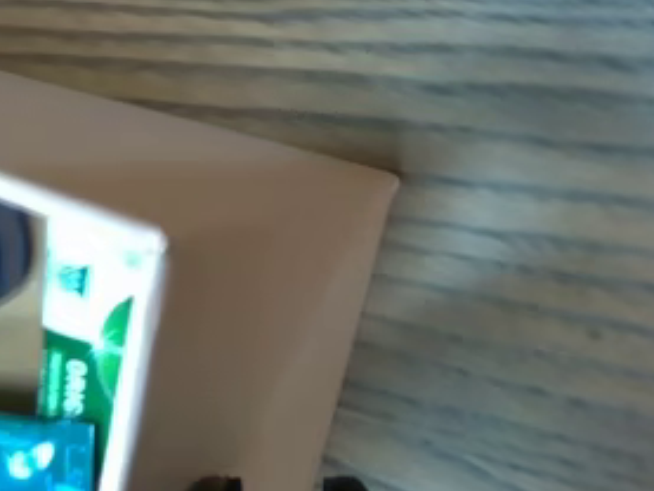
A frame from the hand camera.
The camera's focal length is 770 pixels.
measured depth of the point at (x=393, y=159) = 6.6 inches
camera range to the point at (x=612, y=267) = 6.2 inches
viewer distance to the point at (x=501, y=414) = 6.6 inches
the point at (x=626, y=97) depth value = 6.1 inches
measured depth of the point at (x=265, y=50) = 6.8 inches
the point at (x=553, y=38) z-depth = 6.1 inches
